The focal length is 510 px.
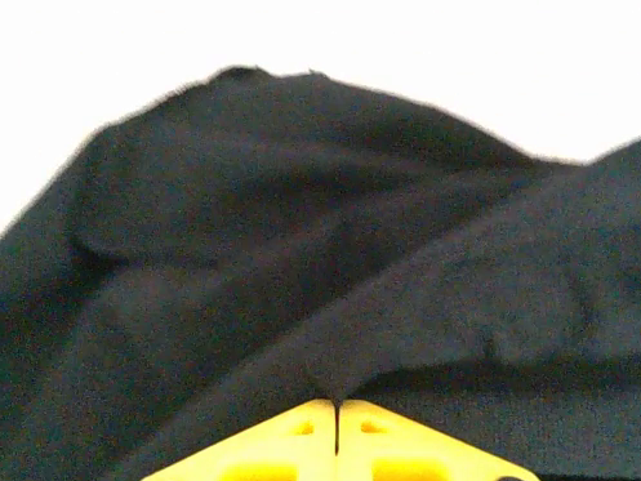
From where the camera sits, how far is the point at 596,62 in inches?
9.54

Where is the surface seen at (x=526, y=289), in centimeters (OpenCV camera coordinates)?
(4.6, 1.1, 11.2)

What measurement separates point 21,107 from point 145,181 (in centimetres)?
10.6

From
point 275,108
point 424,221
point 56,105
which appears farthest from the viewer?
point 56,105

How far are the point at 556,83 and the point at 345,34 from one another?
0.104m

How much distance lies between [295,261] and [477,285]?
0.053m

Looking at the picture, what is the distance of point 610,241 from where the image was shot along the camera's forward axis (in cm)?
11.4

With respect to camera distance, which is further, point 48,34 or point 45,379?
point 48,34

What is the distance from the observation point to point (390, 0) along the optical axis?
0.245 m

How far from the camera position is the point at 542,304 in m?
0.111

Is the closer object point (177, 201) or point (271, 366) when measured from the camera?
point (271, 366)

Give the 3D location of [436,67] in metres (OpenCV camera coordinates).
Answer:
(0.055, -0.081, 0.237)

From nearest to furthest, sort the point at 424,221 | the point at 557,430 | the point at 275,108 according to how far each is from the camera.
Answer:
the point at 557,430
the point at 424,221
the point at 275,108

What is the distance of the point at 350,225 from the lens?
144mm

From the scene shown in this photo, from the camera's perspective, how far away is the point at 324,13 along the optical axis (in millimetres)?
241

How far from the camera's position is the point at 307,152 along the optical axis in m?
0.158

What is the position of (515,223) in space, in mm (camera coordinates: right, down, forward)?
(44, -4, 114)

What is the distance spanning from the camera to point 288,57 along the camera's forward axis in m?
0.235

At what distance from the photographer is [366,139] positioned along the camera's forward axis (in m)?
0.163

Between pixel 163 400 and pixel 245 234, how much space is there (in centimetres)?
5.3

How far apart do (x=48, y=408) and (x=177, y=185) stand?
75mm

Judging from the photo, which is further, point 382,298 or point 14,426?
point 14,426

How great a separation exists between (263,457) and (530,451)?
53 mm
